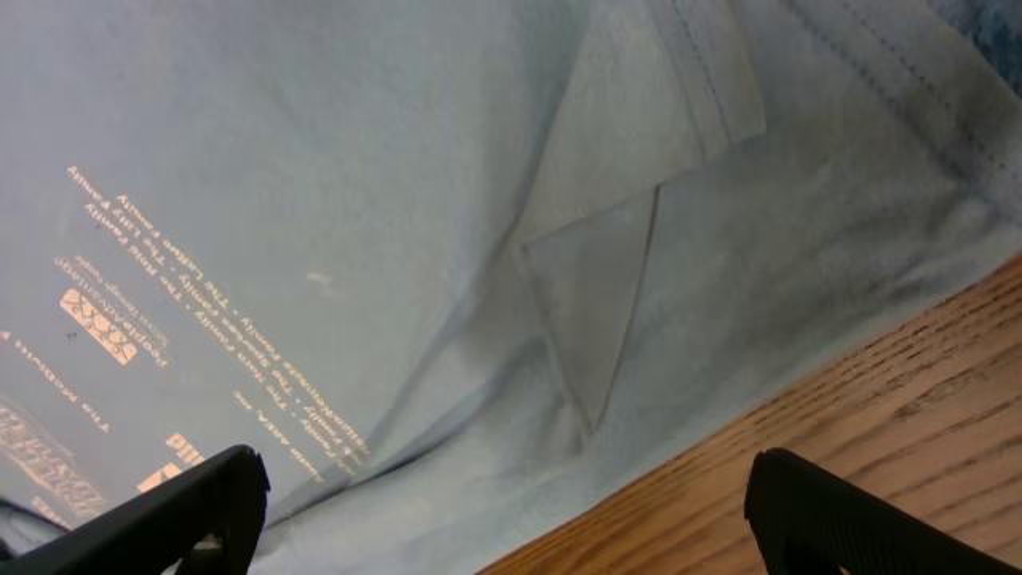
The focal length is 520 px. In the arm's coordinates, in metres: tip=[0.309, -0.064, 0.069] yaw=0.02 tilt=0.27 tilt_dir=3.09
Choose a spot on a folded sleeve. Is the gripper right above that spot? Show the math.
Folded sleeve: pixel (615, 304)
Where the gripper would land: (573, 304)
Offset right in the image ~ 0.013 m
Offset up in the image ~ 0.002 m
Image right, in the arm's axes = (cos(yaw), sin(yaw)) = (cos(0.02), sin(0.02)) = (1.000, 0.020)
Image up, in the arm's axes = (-sin(yaw), cos(yaw)) = (-0.020, 1.000)
Move = offset right * image right + offset up * image up = 0.013 * (1.000, 0.020) + 0.002 * (-0.020, 1.000) = (0.013, 0.002) m
Target = tip + move = (0.309, -0.064) + (0.013, 0.002) = (0.322, -0.062) m
Distance to move = sqrt(0.013**2 + 0.002**2) = 0.013 m
Lined up (within 0.02 m)? 0.013 < 0.02, so yes
